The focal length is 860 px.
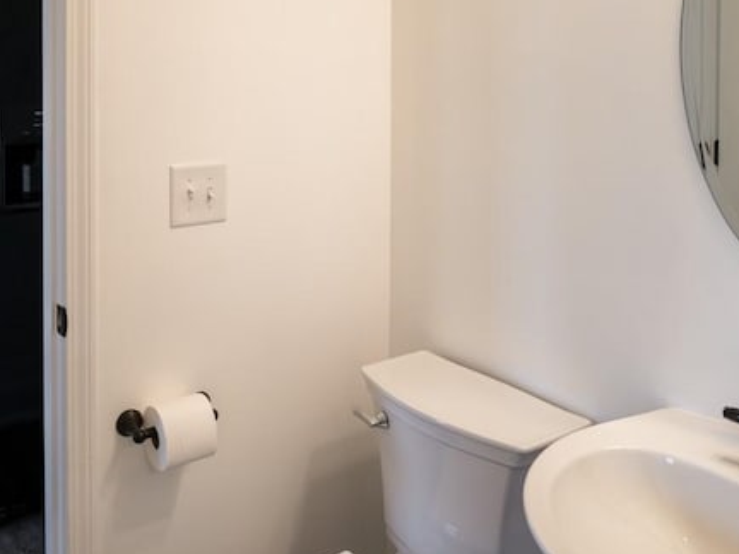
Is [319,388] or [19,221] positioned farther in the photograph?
[19,221]

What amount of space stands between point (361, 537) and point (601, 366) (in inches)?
32.0

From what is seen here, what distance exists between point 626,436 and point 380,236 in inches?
31.2

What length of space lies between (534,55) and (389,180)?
0.47 meters

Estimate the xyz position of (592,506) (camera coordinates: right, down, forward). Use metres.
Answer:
(0.31, 0.32, 1.25)

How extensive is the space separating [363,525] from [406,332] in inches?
19.0

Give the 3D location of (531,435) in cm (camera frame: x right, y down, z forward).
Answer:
(27, 26, 146)

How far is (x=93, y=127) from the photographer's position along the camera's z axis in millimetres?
1463

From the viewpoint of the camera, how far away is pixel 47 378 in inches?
62.3

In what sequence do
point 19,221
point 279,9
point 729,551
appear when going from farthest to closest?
point 19,221 → point 279,9 → point 729,551

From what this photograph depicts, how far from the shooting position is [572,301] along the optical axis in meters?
1.56

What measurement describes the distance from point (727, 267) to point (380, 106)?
84 centimetres

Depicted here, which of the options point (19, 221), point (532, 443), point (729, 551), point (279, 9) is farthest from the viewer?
point (19, 221)

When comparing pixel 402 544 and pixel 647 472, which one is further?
pixel 402 544

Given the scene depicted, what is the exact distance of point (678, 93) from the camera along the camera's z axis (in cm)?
136

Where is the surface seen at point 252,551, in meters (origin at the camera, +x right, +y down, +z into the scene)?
(-0.25, 0.58, 1.84)

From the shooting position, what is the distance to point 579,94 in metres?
1.51

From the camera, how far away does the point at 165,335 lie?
63.8 inches

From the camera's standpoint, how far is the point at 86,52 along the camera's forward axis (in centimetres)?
144

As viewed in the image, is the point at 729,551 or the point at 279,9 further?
the point at 279,9

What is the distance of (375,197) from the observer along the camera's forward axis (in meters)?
1.92

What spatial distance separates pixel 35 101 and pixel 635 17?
169 cm

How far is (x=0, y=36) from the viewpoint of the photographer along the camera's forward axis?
7.57 feet
